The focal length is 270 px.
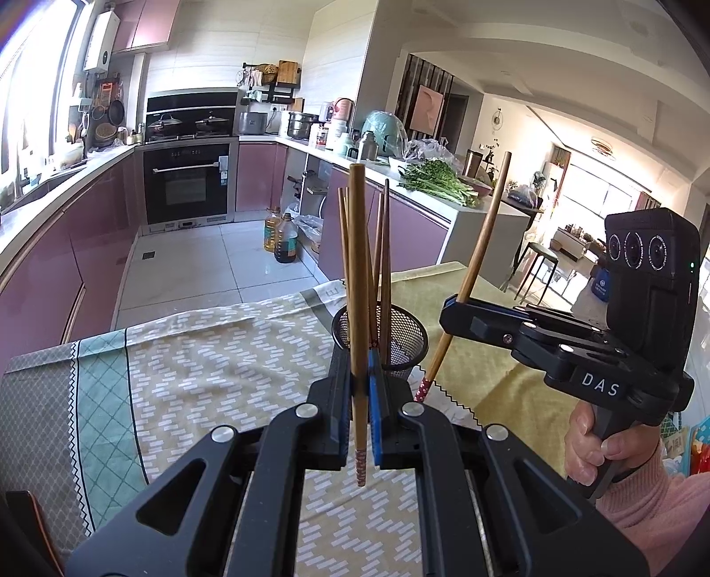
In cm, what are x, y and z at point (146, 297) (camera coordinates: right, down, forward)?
(-125.6, 6.0, 127.4)

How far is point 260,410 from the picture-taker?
0.247m

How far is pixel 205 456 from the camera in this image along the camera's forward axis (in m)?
0.055

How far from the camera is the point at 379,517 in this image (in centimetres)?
17.5

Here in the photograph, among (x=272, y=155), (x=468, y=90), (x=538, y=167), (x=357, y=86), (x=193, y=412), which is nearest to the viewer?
(x=193, y=412)

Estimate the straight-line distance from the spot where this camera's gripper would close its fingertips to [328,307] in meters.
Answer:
0.276

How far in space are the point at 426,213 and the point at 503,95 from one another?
169.66 inches

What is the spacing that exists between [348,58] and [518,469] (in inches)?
89.64

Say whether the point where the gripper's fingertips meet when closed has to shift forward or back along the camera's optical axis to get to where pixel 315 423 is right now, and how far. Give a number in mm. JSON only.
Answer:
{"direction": "back", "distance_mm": 55}

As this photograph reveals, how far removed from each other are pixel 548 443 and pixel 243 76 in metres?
3.073

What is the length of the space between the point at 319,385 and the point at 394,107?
373.9 centimetres

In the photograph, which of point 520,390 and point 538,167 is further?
point 538,167

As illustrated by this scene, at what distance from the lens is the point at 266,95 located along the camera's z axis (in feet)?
6.932

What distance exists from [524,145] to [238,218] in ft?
18.752

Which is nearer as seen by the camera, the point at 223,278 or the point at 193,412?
the point at 193,412

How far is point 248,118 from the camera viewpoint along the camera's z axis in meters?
1.885

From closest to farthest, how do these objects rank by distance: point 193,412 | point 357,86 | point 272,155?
1. point 193,412
2. point 357,86
3. point 272,155

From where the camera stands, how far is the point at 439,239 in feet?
2.765

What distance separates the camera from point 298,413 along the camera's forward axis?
3.02 inches

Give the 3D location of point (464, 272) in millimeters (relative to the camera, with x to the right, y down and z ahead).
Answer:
(246, -33, 594)

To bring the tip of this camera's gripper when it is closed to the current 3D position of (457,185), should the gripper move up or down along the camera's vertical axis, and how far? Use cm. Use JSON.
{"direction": "up", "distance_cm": 38.6}

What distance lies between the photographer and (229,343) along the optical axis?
1.009 feet

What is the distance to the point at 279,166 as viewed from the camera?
2146 millimetres

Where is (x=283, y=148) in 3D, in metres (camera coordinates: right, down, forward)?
(-0.614, -1.146, 2.006)

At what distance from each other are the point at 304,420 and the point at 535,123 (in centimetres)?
685.9

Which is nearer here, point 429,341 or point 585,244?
point 429,341

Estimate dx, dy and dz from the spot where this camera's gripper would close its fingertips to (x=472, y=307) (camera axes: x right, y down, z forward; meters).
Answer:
(0.062, -0.024, 0.008)
